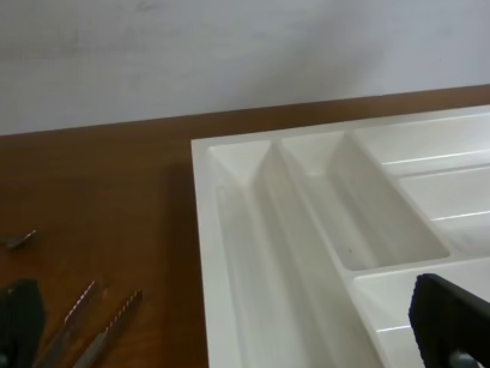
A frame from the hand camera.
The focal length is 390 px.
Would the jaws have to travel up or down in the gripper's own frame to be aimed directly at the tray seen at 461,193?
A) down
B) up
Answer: A)
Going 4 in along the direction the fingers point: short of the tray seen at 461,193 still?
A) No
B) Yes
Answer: B)
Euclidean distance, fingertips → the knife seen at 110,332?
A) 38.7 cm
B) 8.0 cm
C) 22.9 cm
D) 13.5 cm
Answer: C)
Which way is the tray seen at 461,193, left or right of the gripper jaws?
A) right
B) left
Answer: A)
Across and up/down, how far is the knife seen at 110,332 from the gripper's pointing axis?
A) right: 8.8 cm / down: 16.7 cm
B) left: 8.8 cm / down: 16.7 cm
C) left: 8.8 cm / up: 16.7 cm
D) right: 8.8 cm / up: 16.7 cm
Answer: B)
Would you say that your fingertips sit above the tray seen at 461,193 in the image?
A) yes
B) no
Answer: B)
